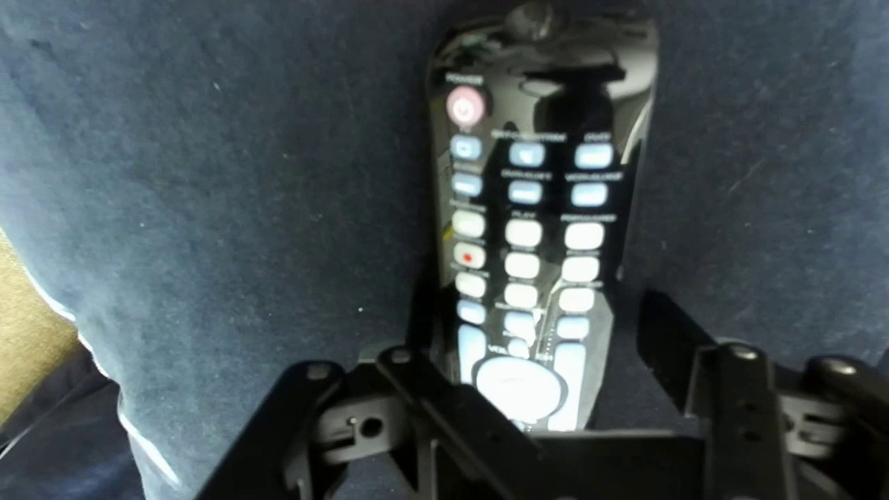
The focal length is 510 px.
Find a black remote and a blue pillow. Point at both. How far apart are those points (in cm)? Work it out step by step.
Black remote: pixel (535, 230), depth ~ 12.1 cm
Blue pillow: pixel (278, 174), depth ~ 13.9 cm
Gap across the image ~ 6.9 cm
Depth gap = 13.9 - 12.1 = 1.8 cm
Straight-line distance = sqrt(gap across the image**2 + depth gap**2) = sqrt(6.9**2 + 1.8**2) = 7.1 cm
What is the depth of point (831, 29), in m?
0.133
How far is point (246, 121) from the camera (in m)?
0.133
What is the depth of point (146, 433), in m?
0.206
